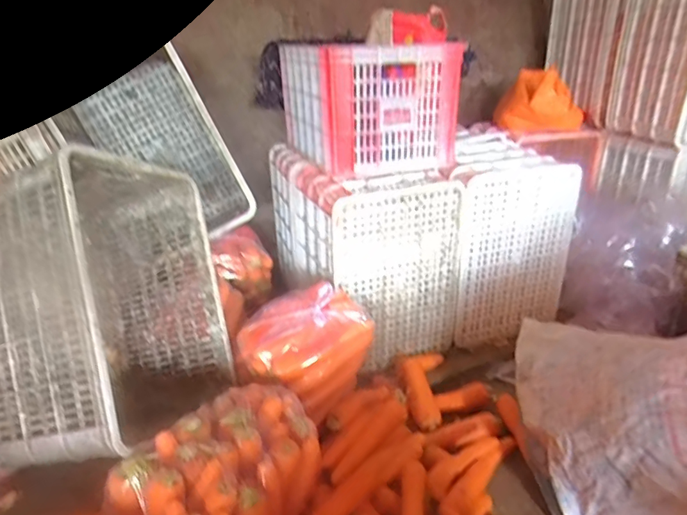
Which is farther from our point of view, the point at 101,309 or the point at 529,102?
the point at 529,102

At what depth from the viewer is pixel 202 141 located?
68.49 inches

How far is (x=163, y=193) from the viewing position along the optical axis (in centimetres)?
121.1

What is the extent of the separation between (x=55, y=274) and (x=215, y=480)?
43.8cm

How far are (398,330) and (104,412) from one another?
30.91 inches

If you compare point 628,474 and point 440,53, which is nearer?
point 628,474

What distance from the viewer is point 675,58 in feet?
5.871

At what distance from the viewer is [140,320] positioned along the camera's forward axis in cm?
121.3

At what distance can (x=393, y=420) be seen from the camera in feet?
3.551

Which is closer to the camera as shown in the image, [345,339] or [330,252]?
[345,339]

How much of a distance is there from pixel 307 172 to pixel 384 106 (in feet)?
0.861

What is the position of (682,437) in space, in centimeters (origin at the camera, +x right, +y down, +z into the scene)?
(46.9, 24.9, 68.4)

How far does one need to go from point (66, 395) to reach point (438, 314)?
3.053 feet

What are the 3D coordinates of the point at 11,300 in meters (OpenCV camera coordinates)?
(-0.588, 0.077, 0.877)

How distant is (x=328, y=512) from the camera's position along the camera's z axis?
37.15 inches

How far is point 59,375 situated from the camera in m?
0.826

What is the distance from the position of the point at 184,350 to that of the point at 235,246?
1.519 ft

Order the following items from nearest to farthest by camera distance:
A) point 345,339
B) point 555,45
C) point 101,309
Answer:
1. point 345,339
2. point 101,309
3. point 555,45

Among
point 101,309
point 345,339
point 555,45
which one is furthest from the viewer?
point 555,45

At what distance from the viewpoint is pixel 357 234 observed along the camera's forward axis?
1188 millimetres

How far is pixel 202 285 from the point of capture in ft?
3.787

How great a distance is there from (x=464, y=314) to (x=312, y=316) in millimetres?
541

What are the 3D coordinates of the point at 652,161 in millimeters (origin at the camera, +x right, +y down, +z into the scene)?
(1160, -362, 1855)
